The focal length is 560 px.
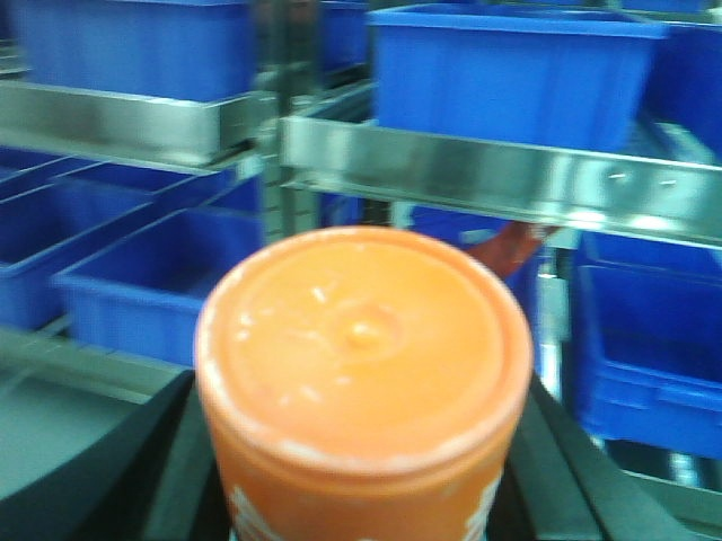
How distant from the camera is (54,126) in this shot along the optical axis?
889 mm

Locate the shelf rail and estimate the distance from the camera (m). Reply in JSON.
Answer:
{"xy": [486, 170], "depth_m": 0.727}

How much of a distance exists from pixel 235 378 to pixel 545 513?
0.149 feet

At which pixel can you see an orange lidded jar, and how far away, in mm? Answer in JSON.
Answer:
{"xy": [363, 339], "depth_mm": 84}

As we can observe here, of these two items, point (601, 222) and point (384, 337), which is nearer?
point (384, 337)

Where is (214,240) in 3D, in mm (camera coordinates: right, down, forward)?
(-316, -17, 1331)

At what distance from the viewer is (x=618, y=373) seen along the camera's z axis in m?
0.862

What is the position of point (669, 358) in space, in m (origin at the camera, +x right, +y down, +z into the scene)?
(0.593, 0.205, 1.049)

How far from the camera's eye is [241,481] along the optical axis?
80mm

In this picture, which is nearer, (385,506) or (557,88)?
(385,506)

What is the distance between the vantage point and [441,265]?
97 millimetres

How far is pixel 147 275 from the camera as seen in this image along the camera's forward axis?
4.207ft

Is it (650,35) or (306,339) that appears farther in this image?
(650,35)

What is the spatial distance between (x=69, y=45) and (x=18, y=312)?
0.635m

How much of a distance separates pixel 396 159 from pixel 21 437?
43.61 inches

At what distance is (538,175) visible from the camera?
71.0cm

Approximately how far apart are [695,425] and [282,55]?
87.0 centimetres

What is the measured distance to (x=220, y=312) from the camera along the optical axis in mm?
89

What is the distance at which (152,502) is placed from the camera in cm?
8.5
